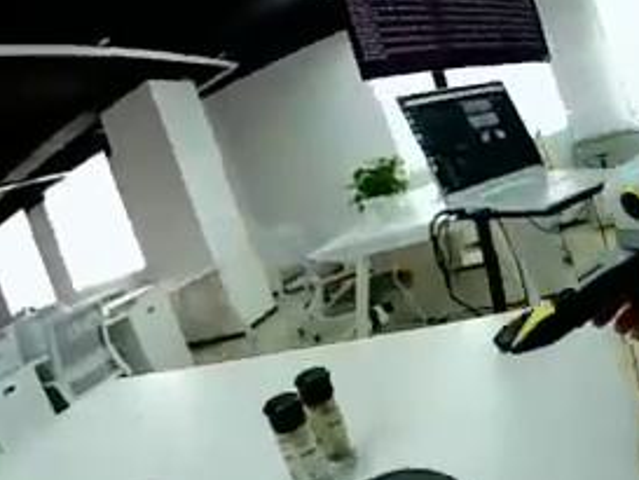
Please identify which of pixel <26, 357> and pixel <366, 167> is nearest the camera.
pixel <26, 357>
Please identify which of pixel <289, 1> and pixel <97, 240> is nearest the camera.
pixel <289, 1>
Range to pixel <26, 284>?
5.56 m
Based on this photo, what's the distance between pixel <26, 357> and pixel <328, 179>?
3.49 m
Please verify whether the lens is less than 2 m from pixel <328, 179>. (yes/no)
no
